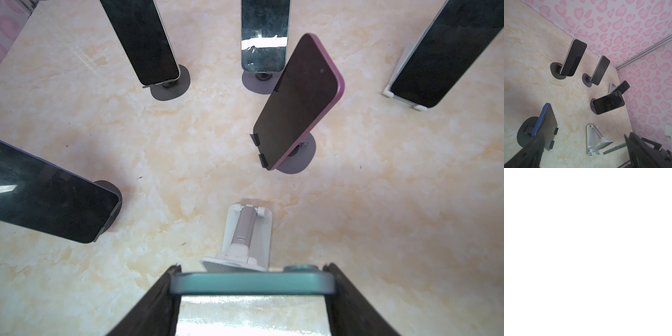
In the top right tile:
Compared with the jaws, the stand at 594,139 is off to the right.
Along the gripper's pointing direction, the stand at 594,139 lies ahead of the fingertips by 224 millimeters.
